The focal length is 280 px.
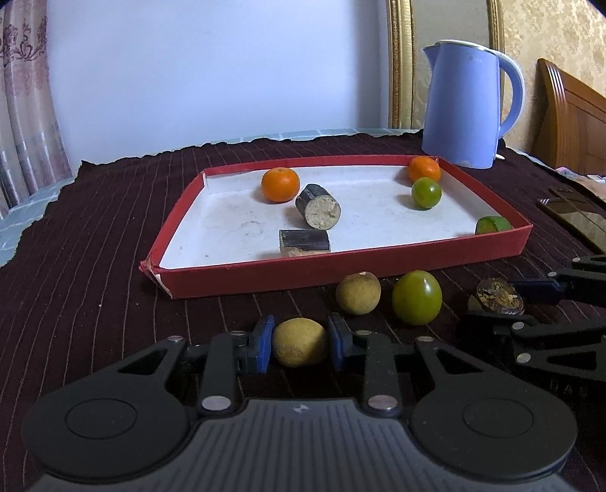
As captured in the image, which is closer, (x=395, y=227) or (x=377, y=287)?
(x=377, y=287)

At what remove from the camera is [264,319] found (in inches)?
5.30

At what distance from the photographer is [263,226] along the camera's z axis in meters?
0.265

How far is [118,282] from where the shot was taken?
206mm

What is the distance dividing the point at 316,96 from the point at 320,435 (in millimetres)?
884

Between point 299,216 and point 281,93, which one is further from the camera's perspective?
point 281,93

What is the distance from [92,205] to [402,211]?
17.24 inches

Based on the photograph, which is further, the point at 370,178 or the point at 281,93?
the point at 281,93

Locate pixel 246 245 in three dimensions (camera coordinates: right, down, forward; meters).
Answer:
(-0.046, -0.006, 0.241)

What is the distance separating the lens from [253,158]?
0.450 meters

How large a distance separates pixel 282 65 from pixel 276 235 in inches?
27.89

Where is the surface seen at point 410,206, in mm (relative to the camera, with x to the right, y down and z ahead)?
(117, -48, 283)

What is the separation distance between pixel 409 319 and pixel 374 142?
0.442m

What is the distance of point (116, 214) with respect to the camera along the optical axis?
315 millimetres

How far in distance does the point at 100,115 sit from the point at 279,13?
688 millimetres

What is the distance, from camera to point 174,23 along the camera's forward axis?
590mm

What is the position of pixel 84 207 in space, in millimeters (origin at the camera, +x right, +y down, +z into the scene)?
(-343, -70, 350)

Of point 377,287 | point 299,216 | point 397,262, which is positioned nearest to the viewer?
point 377,287

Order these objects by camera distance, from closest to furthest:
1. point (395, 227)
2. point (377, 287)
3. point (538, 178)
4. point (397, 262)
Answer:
point (377, 287) → point (397, 262) → point (395, 227) → point (538, 178)

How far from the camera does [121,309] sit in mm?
180

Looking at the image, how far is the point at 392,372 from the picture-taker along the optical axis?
0.072 metres

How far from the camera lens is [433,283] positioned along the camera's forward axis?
0.155 m

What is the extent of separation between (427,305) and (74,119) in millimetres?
1191
